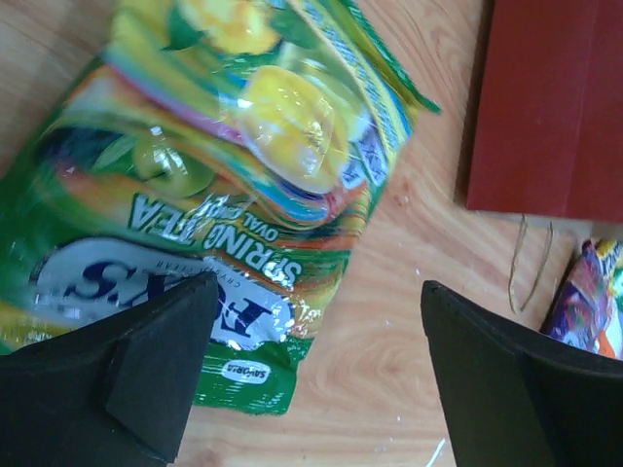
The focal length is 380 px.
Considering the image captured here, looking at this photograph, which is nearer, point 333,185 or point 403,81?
point 333,185

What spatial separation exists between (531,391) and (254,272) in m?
0.091

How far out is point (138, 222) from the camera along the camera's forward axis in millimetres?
113

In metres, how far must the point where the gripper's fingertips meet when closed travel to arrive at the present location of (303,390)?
0.080

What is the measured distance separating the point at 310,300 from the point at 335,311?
0.209 ft

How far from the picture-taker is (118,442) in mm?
82

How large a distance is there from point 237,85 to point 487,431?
0.386ft

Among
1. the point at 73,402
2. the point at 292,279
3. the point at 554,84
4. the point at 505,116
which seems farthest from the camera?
the point at 505,116

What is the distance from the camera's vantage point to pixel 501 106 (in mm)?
243

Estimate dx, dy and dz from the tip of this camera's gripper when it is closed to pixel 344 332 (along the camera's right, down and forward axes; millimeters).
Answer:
(16, 35, 64)

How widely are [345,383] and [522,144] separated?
0.181m

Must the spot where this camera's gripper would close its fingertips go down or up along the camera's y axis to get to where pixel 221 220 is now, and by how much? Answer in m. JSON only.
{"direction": "up", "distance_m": 0.024}

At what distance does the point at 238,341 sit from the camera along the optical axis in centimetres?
14.0

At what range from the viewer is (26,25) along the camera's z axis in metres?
0.109

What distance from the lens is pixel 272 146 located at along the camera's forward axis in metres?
0.126

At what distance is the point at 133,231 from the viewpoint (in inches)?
4.44

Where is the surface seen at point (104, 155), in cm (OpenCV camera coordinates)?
(-5.9, -2.3, 10.4)

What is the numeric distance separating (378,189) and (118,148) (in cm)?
10.0

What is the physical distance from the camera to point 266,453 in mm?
188

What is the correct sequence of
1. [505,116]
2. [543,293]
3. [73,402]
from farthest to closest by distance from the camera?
[543,293]
[505,116]
[73,402]

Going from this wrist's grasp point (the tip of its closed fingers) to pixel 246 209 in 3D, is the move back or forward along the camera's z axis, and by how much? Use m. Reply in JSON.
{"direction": "back", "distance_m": 0.022}

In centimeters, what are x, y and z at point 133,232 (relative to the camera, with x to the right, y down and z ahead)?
(-5.5, -0.1, 11.3)

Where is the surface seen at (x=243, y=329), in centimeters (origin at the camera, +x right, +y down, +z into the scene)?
(-2.7, 3.4, 13.9)

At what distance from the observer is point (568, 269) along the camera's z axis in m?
0.454

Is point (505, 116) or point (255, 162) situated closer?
point (255, 162)

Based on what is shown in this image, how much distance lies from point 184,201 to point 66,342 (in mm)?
52
